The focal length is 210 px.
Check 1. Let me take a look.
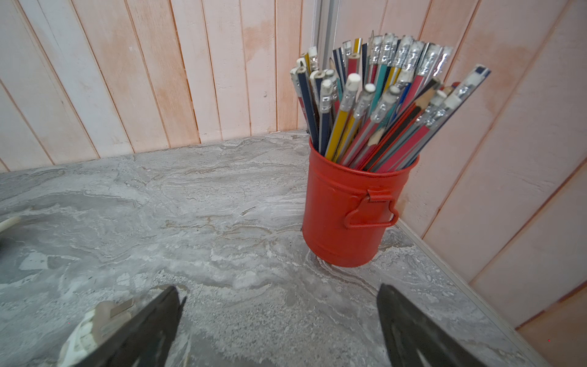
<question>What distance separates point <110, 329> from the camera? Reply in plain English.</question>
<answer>The range from the camera to point <110, 329> is 17.3 cm.</answer>
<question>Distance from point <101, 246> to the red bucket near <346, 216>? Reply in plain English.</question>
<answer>Going straight from the red bucket near <346, 216> to point <101, 246> covers 28.4 cm.</answer>
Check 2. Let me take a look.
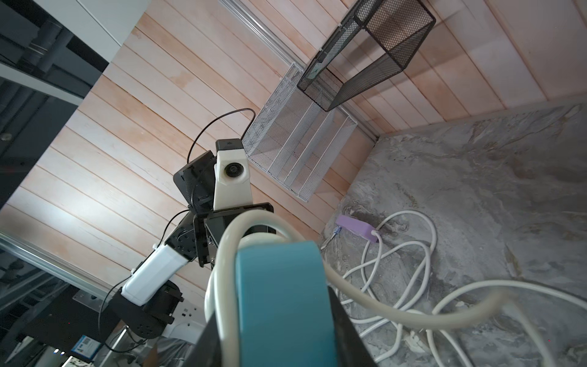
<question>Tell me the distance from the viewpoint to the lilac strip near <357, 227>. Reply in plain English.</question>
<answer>From the viewpoint of this photo, the lilac strip near <357, 227> is 55.2 cm away.</answer>
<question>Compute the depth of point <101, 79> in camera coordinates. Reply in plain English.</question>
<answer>Seen from the camera, point <101, 79> lies at a depth of 68.0 cm.</answer>
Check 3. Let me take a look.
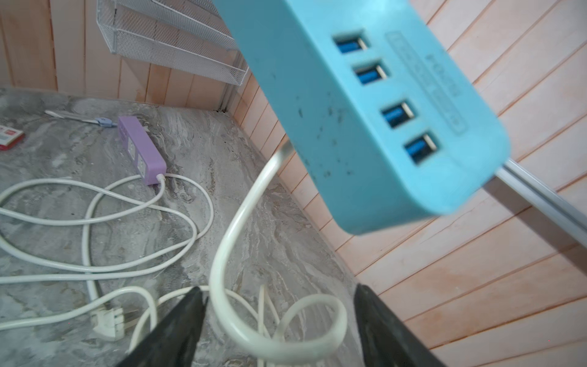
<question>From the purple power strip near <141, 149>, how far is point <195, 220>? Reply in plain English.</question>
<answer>The real-world distance between the purple power strip near <141, 149> and point <195, 220> is approximately 16.2 cm.</answer>
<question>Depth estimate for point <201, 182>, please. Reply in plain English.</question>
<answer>Along the camera's viewing axis, point <201, 182> is 49.0 cm out.</answer>
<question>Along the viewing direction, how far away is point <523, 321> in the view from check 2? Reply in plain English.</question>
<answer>Measured from the camera, point <523, 321> in the view from check 2 is 26.5 cm away.</answer>
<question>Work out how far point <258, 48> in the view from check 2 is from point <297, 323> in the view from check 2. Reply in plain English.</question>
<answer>Straight-line distance, point <258, 48> in the view from check 2 to point <297, 323> in the view from check 2: 89.1 cm.</answer>
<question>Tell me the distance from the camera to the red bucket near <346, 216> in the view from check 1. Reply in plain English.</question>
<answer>Judging by eye, the red bucket near <346, 216> in the view from check 1 is 17.9 cm from the camera.</answer>
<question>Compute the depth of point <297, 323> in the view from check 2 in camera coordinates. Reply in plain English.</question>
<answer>The range from the camera to point <297, 323> in the view from check 2 is 6.8 cm.</answer>
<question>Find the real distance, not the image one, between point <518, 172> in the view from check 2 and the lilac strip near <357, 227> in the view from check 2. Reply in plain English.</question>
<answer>Measured in 3D, the distance from point <518, 172> in the view from check 2 to the lilac strip near <357, 227> in the view from check 2 is 31.4 cm.</answer>
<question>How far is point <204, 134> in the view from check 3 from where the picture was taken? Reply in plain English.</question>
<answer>Measured from the camera, point <204, 134> in the view from check 3 is 61.4 cm away.</answer>
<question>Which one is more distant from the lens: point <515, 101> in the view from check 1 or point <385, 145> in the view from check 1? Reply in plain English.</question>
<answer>Between point <385, 145> in the view from check 1 and point <515, 101> in the view from check 1, the one that lies farther from the camera is point <515, 101> in the view from check 1.</answer>
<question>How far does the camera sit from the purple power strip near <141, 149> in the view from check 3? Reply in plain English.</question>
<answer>In camera coordinates, the purple power strip near <141, 149> in the view from check 3 has a depth of 39.3 cm.</answer>
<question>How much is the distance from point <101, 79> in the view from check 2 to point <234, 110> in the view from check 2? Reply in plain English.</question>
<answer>The straight-line distance between point <101, 79> in the view from check 2 and point <234, 110> in the view from check 2 is 43.6 cm.</answer>
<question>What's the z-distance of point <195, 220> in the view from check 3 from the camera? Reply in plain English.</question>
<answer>The camera is separated from point <195, 220> in the view from check 3 by 41.4 cm.</answer>
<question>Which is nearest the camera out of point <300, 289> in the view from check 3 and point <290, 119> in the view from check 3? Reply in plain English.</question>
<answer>Out of point <300, 289> in the view from check 3 and point <290, 119> in the view from check 3, closest to the camera is point <290, 119> in the view from check 3.</answer>
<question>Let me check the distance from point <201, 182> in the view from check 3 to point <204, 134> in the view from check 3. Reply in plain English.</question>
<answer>distance from point <201, 182> in the view from check 3 to point <204, 134> in the view from check 3 is roughly 18.5 cm</answer>
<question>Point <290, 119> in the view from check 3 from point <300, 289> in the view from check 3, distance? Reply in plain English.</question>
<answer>The straight-line distance between point <290, 119> in the view from check 3 and point <300, 289> in the view from check 3 is 43.1 cm.</answer>
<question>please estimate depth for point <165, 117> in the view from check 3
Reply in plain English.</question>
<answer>From the lens, point <165, 117> in the view from check 3 is about 57.6 cm away.</answer>
